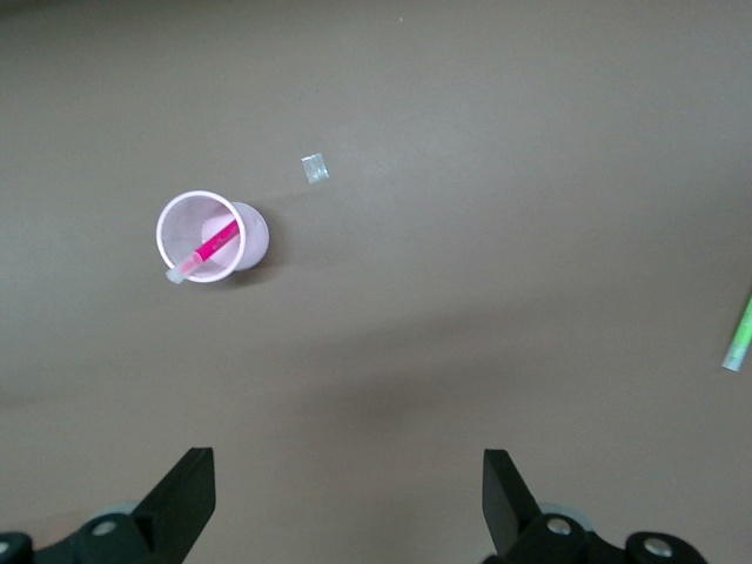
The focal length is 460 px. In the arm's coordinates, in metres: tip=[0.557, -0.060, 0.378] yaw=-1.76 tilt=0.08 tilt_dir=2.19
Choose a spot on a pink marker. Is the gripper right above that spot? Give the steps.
Pink marker: at (186, 267)
Where the gripper would land: (388, 293)
Error right in the image ≈ -0.198 m
Error up in the image ≈ 0.045 m
Image right, in the arm's axes = (cos(yaw), sin(yaw)) = (cos(-1.76), sin(-1.76)) = (-0.188, -0.982)
Image up, in the arm's axes = (-sin(yaw), cos(yaw)) = (0.982, -0.188)
Move = error right × image right + error up × image up = -0.198 × (-0.188, -0.982) + 0.045 × (0.982, -0.188) = (0.081, 0.186) m
Goal = tip + move = (0.557, -0.060) + (0.081, 0.186) = (0.638, 0.126) m
Distance to move = √(0.081² + 0.186²) = 0.203 m
Lined up (within 0.02 m)? 0.203 ≥ 0.02, so no
